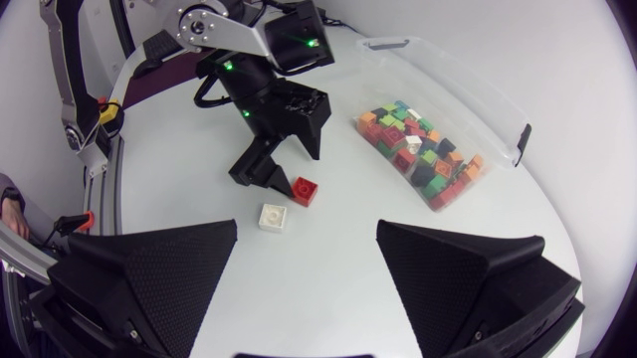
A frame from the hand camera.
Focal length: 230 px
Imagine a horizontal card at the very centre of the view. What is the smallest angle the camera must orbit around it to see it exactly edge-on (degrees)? 55°
